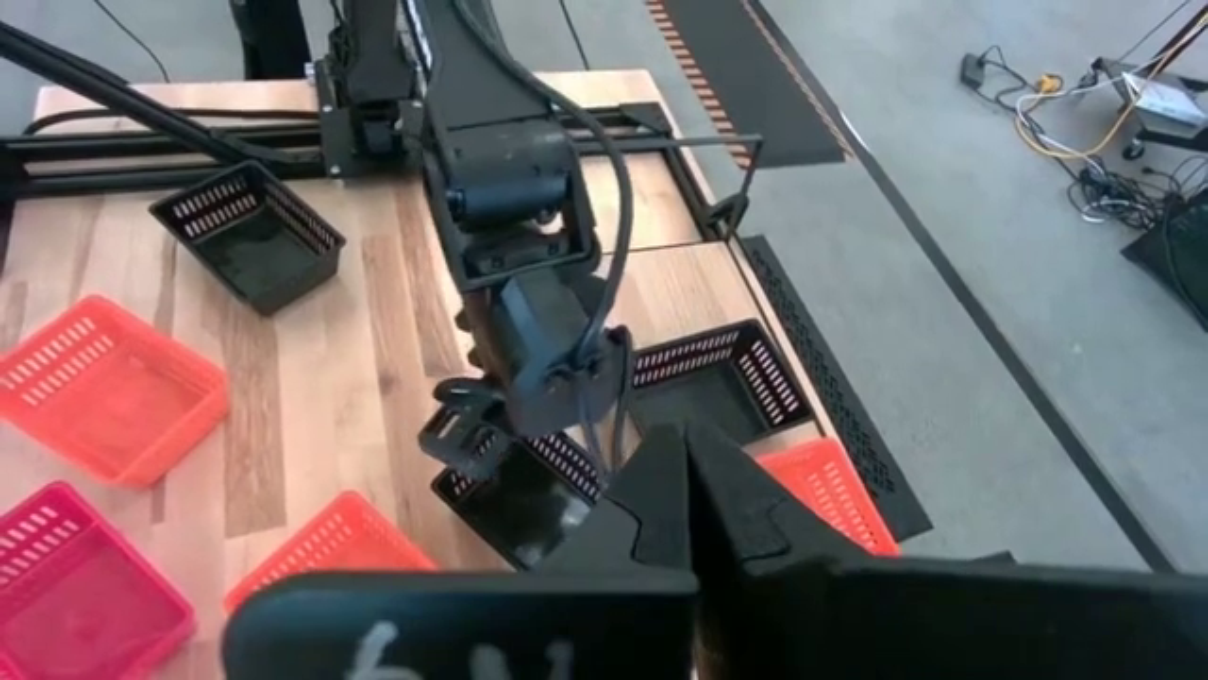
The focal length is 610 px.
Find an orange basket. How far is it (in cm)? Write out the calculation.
Position in the image: (110, 393)
Endpoints: (25, 342), (195, 445)
Apparent span = sqrt((195 - 25)**2 + (445 - 342)**2) = 199 px
True span ~ 16.2 cm
Depth = focal length * true span / apparent span = 610 * 16.2 / 199 = 49.7 cm
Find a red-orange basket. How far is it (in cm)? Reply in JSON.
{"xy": [346, 541], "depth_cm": 50.3}
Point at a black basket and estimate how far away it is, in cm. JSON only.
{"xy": [240, 220], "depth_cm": 66.9}
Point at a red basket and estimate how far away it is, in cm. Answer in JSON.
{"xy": [95, 614], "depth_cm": 45.2}
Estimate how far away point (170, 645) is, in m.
0.429
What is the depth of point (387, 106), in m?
0.705
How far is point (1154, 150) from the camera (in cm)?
272.5
